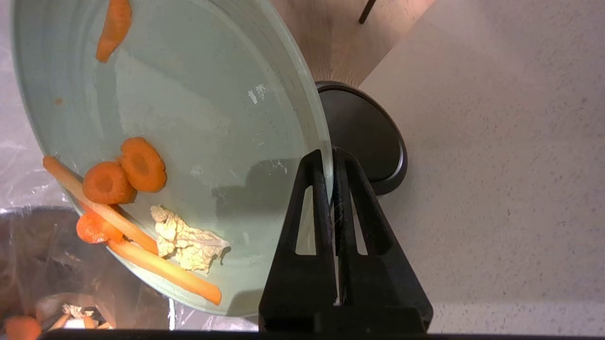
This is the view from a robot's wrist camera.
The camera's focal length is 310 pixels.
What distance separates the spot at pixel (x=572, y=217) from the camera, in inches?
=> 10.5 inches.
What's the length of the vector from the spot at pixel (x=572, y=217) to the spot at pixel (x=131, y=191), in inches?
=> 14.1 inches.
From the camera, how far is the spot at pixel (x=55, y=43), in inches?
=> 6.5 inches.
How far away from the viewer does the spot at pixel (x=495, y=168) sit, in inches?
=> 14.1 inches.
Is it the spot at pixel (x=267, y=160) or the spot at pixel (x=69, y=176) that's closer to the camera?
=> The spot at pixel (x=267, y=160).
How far back from the lens is the spot at pixel (x=131, y=191), in inches?
=> 7.8 inches.
How far does the camera sit from the spot at pixel (x=86, y=73), in inches?
=> 7.0 inches.
Quick check: how far is the spot at pixel (x=55, y=43) from the spot at pixel (x=495, y=168), in inches?
=> 16.4 inches.
